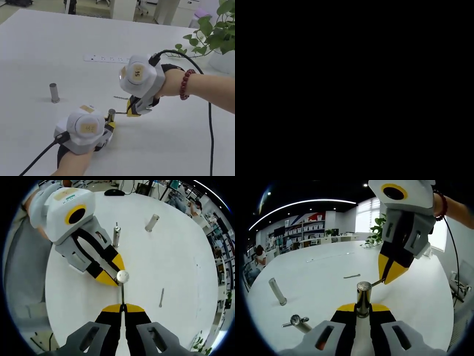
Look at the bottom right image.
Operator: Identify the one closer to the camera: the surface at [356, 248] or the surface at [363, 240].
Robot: surface at [356, 248]
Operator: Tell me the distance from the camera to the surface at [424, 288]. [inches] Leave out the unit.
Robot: 7.1
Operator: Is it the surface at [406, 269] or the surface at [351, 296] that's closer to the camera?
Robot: surface at [406, 269]
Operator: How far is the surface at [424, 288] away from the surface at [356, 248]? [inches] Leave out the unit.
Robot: 20.9
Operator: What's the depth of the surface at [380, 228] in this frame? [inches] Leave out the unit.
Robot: 24.7
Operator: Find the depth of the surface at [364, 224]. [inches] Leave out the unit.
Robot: 130.4
